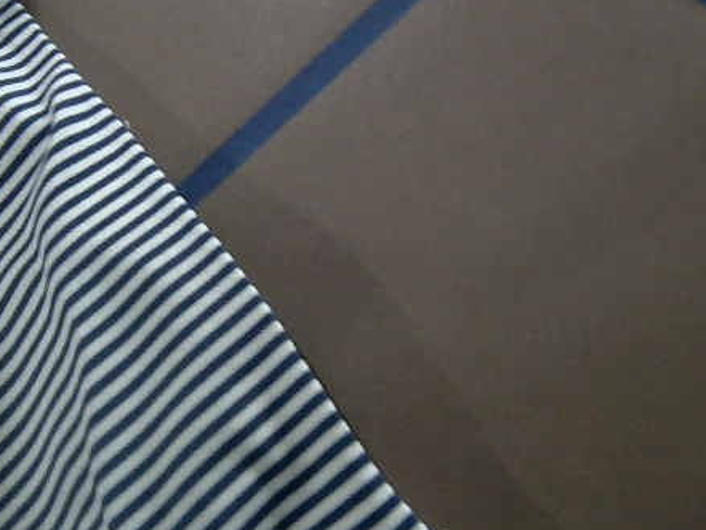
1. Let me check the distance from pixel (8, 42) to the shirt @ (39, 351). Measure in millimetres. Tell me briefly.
Roughly 110 millimetres in a straight line.
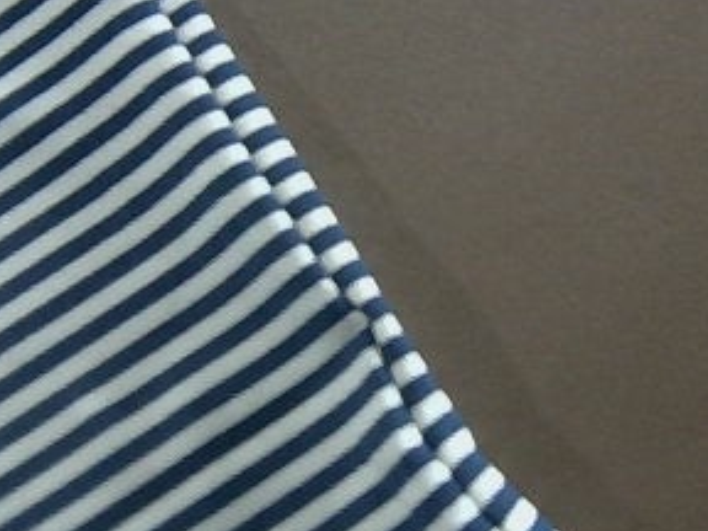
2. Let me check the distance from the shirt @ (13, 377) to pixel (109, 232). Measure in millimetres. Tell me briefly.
Roughly 25 millimetres in a straight line.
